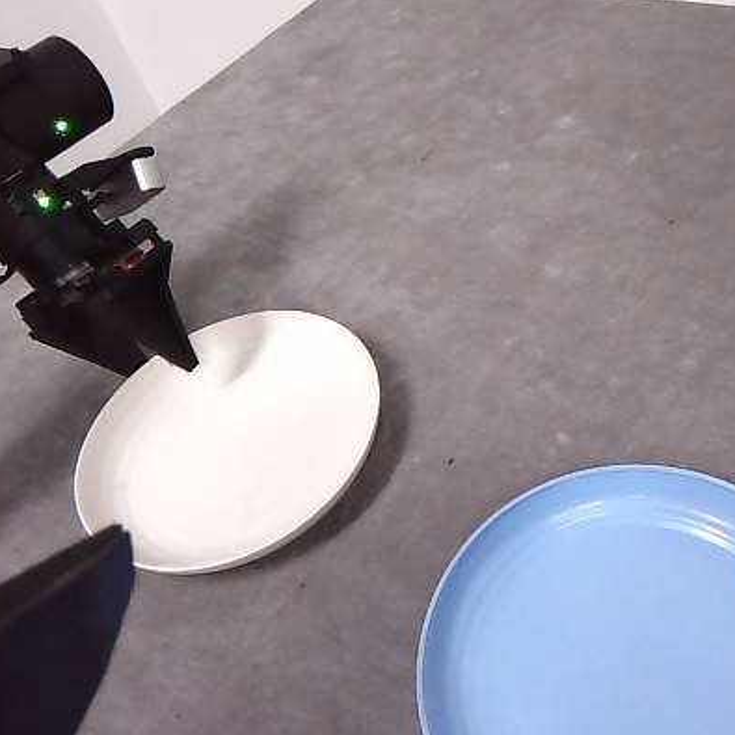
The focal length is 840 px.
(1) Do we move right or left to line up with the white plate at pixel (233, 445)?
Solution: left
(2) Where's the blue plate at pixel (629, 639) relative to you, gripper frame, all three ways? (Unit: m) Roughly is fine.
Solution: right: 0.09 m, down: 0.20 m, forward: 0.22 m
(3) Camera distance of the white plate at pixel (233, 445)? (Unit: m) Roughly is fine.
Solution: 0.54 m
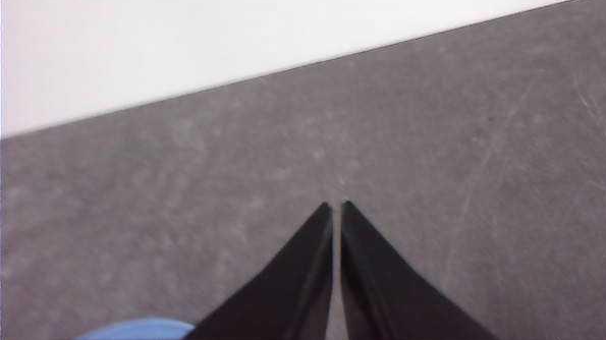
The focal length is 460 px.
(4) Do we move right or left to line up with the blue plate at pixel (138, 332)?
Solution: left
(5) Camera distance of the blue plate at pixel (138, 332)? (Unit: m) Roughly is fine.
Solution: 0.32 m
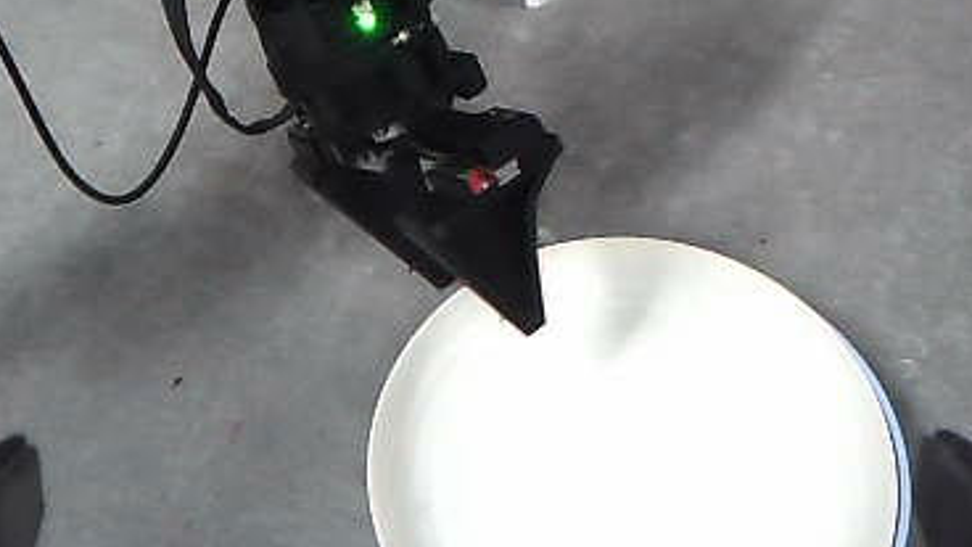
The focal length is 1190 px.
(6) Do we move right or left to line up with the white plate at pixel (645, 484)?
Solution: right
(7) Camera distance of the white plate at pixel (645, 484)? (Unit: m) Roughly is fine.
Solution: 0.48 m
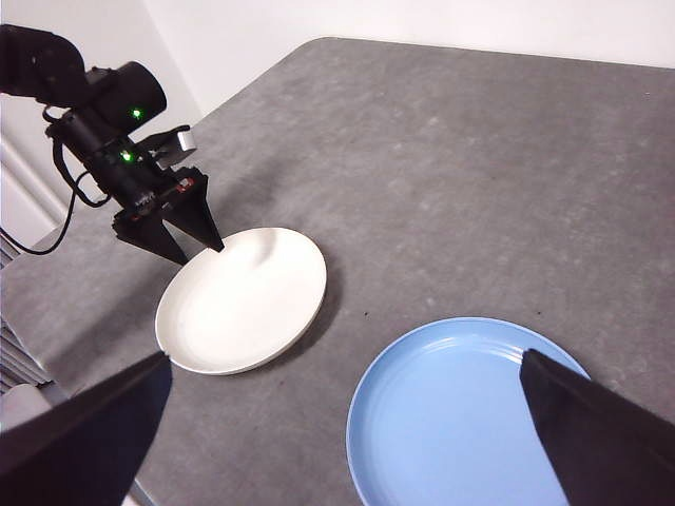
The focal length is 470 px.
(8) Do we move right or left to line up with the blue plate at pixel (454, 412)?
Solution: right
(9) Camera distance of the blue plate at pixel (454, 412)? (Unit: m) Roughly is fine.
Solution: 0.40 m
